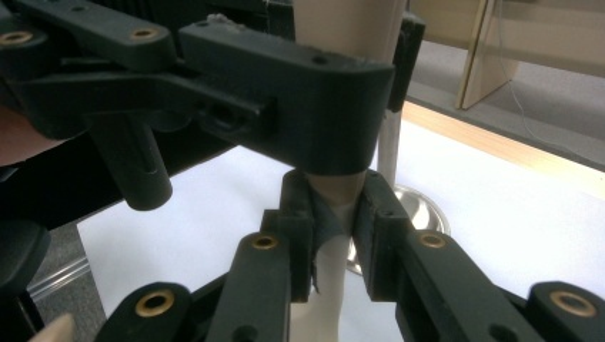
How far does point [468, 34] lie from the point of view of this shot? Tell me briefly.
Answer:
Looks like 1591 mm.
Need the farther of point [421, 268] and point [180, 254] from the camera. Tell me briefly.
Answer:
Point [180, 254] is further away.
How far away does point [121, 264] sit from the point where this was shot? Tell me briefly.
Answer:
Close to 349 mm.
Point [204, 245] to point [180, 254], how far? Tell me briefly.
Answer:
It comes to 28 mm.
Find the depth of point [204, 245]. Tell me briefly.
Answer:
Somewhere near 361 mm.
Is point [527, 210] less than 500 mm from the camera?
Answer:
yes
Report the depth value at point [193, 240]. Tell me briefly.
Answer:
Roughly 369 mm from the viewpoint.
